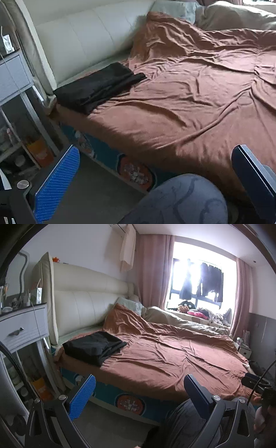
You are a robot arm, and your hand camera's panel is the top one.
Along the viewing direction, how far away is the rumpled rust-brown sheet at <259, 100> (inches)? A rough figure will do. 17 inches
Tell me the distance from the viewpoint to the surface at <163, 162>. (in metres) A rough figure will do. 0.41 metres
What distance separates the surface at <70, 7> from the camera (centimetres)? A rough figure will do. 105 centimetres
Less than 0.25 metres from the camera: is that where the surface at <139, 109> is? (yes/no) no
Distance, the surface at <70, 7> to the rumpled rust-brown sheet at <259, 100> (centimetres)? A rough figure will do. 123 centimetres
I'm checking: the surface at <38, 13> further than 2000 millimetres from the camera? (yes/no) no
